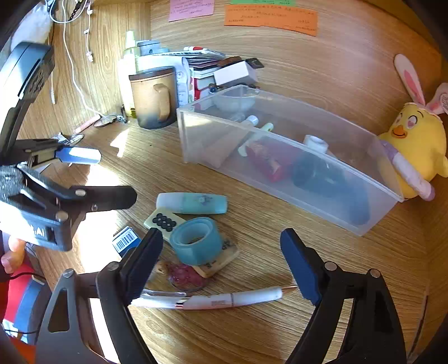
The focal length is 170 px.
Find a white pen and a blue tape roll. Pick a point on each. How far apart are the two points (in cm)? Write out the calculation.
White pen: at (150, 298), depth ≈ 10.3 cm
Blue tape roll: at (201, 252), depth ≈ 11.7 cm
Difference in the image plane ≈ 5.6 cm
Depth difference = 11.7 − 10.3 = 1.4 cm
Distance = √(difference in the image plane² + depth difference²) = √(5.6² + 1.4²) = 5.8 cm
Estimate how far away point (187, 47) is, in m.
0.345
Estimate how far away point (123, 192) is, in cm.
11.2
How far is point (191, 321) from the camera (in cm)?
10.1
